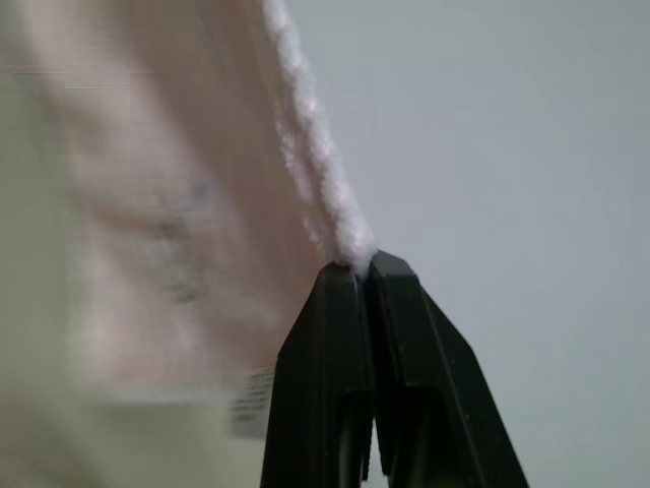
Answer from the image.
The range from the camera to the point at 375,296 is 7.6 centimeters.
A string stretched from the point at 320,155 to the point at 412,291 would measure 3.5 centimeters.
The estimated distance from the point at 375,296 to the point at 322,154 is 3.2 centimeters.
The distance separating the point at 343,247 and the point at 326,236 is roughly 0.6 centimeters.
